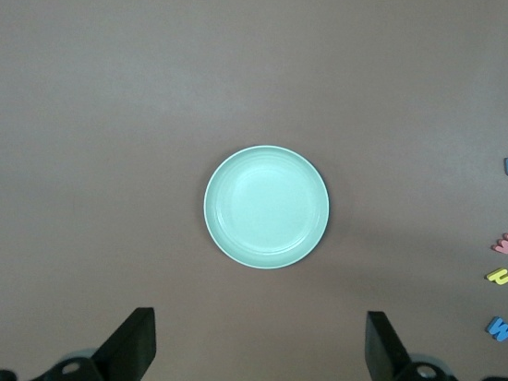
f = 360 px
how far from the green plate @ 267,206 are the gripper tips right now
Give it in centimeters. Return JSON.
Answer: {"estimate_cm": 43}
